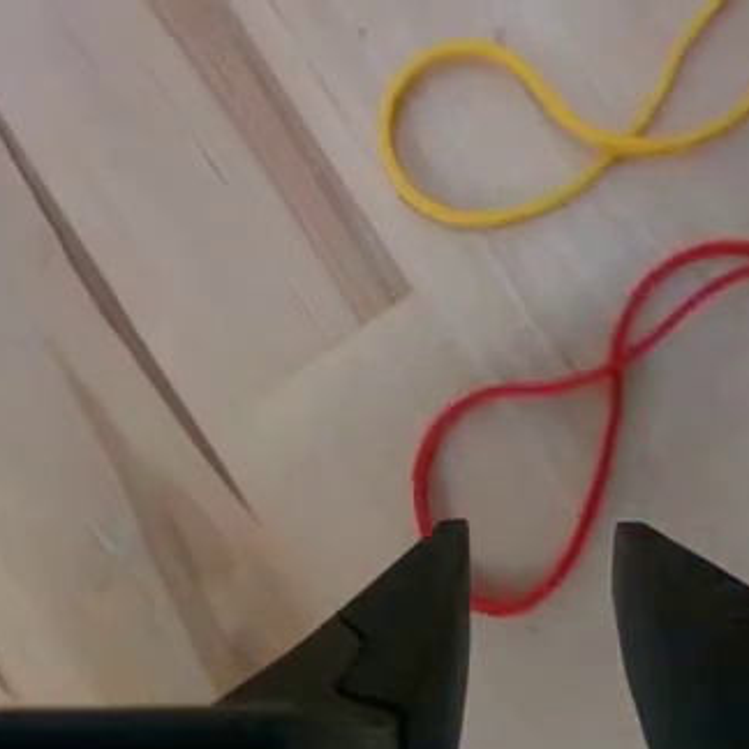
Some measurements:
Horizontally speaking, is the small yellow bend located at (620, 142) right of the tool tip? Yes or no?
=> yes
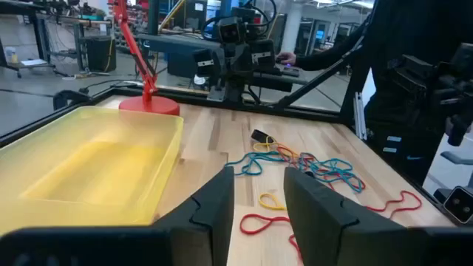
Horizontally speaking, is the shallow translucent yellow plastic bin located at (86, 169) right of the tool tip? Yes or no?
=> no
